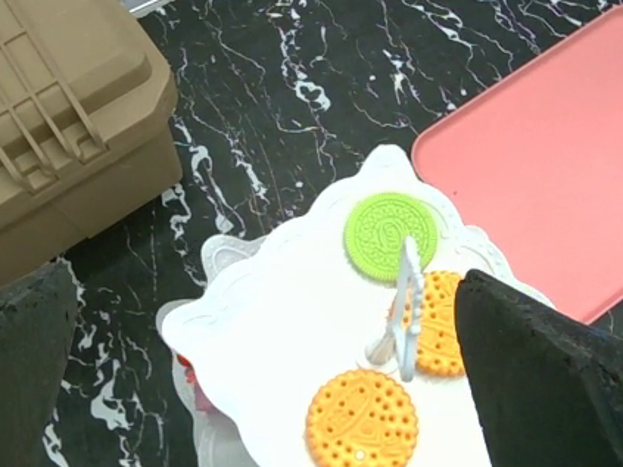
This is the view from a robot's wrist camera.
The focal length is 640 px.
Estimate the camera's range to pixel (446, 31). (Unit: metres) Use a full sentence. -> The distance from the camera to pixel (446, 31) is 0.655 m.
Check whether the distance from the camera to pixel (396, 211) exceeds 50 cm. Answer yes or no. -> no
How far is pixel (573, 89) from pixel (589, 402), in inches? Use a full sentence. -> Taking depth into account, pixel (573, 89) and pixel (589, 402) are 23.8 in apart.
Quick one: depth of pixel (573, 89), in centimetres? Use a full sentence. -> The distance between the lens and pixel (573, 89) is 62.9 cm.
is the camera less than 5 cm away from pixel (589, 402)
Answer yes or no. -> no
